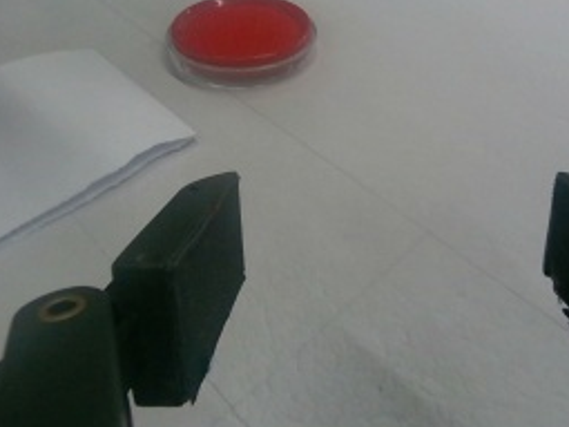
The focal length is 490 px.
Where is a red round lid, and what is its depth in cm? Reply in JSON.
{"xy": [239, 30], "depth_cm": 26.3}
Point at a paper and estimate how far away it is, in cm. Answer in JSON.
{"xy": [10, 146], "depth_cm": 19.9}
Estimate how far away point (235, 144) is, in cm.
21.5
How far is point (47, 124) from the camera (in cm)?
20.9
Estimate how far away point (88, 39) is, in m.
0.273
